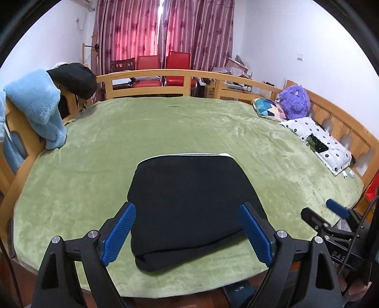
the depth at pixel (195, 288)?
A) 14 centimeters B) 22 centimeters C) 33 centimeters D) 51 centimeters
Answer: B
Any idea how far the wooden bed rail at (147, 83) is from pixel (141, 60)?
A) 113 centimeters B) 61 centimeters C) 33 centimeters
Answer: B
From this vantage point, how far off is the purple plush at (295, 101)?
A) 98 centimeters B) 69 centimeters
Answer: A
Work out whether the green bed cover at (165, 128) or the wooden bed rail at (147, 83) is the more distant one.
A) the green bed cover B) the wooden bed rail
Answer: B
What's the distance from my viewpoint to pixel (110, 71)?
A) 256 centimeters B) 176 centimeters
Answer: B
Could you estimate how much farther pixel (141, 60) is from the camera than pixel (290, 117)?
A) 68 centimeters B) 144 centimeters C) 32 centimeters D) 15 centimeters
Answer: A
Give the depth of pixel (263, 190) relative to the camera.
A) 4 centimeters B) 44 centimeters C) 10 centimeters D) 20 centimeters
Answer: B
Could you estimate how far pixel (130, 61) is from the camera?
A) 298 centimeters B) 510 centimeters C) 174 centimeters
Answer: C
